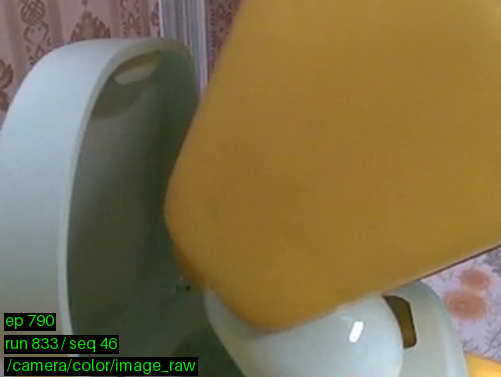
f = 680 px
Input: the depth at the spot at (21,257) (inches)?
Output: about 2.4 inches
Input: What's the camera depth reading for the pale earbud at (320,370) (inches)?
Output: about 2.4 inches
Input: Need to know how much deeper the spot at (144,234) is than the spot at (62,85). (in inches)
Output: about 1.5 inches
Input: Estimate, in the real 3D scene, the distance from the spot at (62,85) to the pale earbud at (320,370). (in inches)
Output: about 1.4 inches
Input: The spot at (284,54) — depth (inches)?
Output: about 1.8 inches
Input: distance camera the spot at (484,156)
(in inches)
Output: about 1.6 inches
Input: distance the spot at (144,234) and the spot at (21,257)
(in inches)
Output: about 1.7 inches
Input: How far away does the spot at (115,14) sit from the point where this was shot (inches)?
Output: about 29.7 inches
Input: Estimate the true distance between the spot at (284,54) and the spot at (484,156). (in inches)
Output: about 0.6 inches
